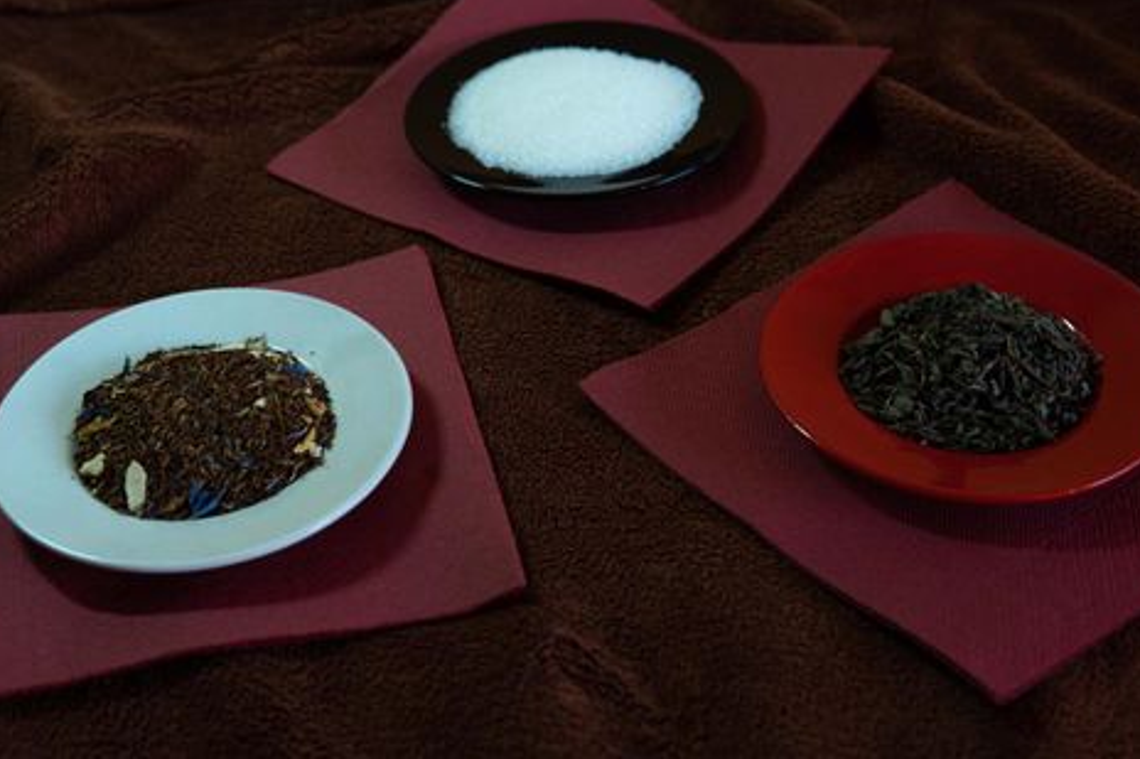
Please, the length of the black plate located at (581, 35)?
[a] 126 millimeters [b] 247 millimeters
[a] 126 millimeters
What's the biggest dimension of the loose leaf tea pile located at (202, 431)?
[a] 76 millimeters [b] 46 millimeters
[a] 76 millimeters
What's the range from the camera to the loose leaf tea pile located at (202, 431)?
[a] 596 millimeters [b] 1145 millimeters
[a] 596 millimeters
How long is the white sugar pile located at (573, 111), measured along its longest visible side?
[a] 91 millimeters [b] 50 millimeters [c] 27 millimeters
[a] 91 millimeters
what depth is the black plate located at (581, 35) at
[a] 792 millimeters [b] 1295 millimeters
[a] 792 millimeters
